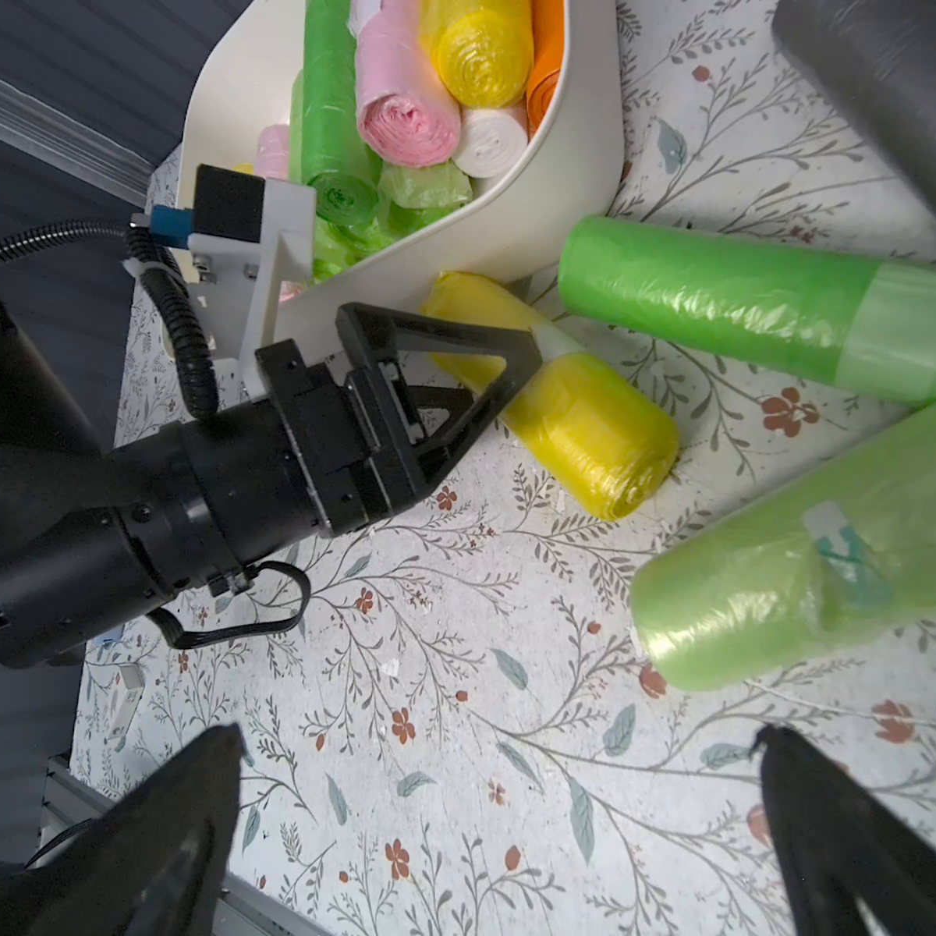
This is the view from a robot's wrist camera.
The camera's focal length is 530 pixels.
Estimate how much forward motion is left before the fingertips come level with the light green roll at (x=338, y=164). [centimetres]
25.5 cm.
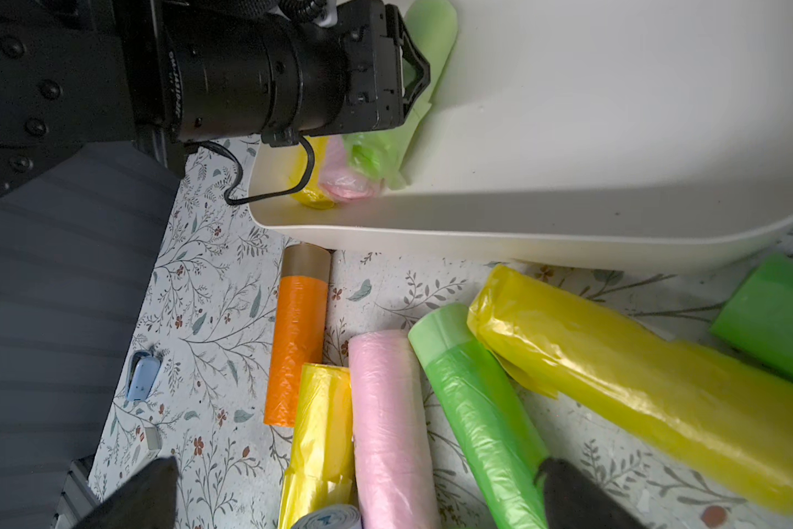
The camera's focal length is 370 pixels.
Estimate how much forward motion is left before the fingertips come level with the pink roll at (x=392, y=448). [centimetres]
9.6 cm.
